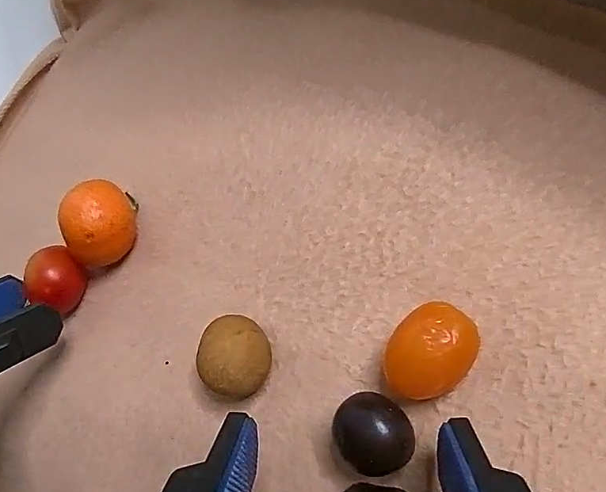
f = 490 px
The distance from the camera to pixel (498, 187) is 148 mm.
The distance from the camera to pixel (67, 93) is 270 mm.
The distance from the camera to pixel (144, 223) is 204 mm.
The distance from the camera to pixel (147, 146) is 220 mm.
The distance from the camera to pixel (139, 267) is 197 mm.
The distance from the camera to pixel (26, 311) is 169 mm.
